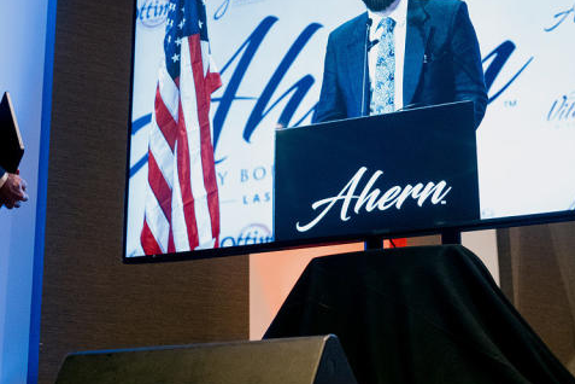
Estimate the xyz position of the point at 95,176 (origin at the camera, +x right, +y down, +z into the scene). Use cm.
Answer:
(-69, -5, 355)

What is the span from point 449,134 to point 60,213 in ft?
4.85

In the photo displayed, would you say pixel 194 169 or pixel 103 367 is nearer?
pixel 103 367

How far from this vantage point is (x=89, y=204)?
3.52 meters

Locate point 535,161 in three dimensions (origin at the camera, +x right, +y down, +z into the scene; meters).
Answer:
(0.68, -0.09, 2.79)

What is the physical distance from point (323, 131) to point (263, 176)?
323mm

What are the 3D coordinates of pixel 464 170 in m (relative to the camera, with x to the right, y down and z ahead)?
(0.45, -0.05, 2.59)

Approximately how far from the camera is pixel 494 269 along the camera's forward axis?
383 cm

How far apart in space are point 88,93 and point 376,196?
1377 millimetres

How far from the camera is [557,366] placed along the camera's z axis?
2186 millimetres

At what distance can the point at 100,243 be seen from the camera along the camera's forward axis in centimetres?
353

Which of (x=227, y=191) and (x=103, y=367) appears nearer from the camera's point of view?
(x=103, y=367)

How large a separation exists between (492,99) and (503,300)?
809mm

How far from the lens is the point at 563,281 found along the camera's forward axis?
11.9 ft

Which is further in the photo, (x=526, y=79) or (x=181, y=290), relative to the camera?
(x=181, y=290)

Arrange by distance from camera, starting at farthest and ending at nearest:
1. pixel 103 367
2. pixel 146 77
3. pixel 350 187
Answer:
pixel 146 77 → pixel 350 187 → pixel 103 367

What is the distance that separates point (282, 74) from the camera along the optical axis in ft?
10.2

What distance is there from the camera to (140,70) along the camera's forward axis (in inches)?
129

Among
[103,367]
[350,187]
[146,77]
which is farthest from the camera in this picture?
[146,77]

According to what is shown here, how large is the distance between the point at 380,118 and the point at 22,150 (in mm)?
954

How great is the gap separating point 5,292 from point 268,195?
3.33 feet

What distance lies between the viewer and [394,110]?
2829 mm

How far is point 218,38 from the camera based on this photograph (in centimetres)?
321
